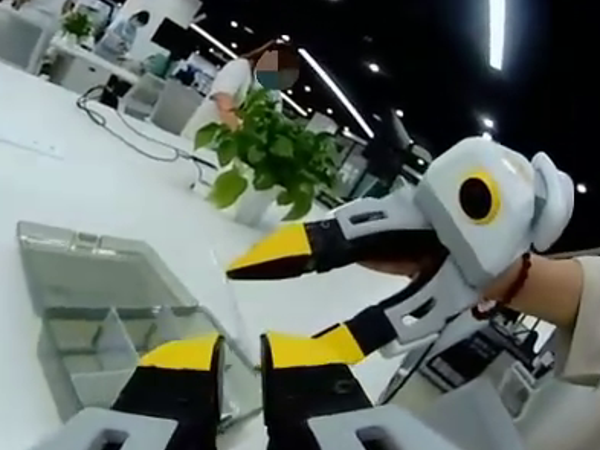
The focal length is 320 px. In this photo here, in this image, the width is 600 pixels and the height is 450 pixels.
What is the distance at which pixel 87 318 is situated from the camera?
193mm

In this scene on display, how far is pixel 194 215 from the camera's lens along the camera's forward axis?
612 mm

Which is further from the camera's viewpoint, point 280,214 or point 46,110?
point 280,214

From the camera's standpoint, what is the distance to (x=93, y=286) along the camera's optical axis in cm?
23.2

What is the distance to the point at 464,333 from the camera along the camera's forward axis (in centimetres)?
117.3

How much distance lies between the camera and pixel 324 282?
755 mm

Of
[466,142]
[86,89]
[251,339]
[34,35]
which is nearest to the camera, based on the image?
[466,142]

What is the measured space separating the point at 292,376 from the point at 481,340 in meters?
2.945

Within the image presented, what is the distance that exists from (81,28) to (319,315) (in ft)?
10.543

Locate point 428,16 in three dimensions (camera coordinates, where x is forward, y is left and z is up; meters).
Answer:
(2.859, -1.569, 2.245)

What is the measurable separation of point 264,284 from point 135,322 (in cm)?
32.3

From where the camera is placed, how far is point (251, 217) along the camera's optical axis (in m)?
0.772

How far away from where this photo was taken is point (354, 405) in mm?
69

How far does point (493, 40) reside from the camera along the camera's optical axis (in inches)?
77.46

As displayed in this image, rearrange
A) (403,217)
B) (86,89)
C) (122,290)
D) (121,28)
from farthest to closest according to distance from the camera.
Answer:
1. (121,28)
2. (86,89)
3. (122,290)
4. (403,217)

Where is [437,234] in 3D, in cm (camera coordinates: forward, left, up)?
(18.8, -8.6, -0.7)

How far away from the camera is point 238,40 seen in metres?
5.093

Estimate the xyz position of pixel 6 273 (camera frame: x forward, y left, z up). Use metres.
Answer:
(0.187, 0.243, -0.051)

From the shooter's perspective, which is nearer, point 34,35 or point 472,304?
point 472,304

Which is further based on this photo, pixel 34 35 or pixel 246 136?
pixel 34 35

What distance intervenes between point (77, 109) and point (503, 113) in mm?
4669

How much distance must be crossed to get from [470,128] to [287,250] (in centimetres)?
536.8

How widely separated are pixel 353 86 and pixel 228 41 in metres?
2.423
